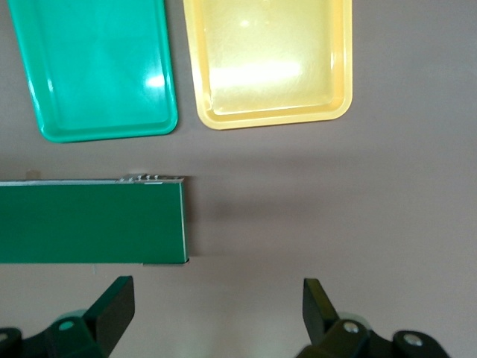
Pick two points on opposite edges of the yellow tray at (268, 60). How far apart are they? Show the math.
True span ≈ 26.8 cm
Opposite edges: (191, 65), (352, 65)
Span in pixels = 352 − 191 = 161 px
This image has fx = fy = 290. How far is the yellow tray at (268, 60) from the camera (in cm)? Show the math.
Depth = focal length × true span ÷ span in pixels = 290 × 26.8 ÷ 161 = 48.3 cm
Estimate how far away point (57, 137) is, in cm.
51.9
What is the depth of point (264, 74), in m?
0.505
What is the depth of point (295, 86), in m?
0.509
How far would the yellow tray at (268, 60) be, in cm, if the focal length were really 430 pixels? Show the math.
Depth = focal length × true span ÷ span in pixels = 430 × 26.8 ÷ 161 = 71.6 cm
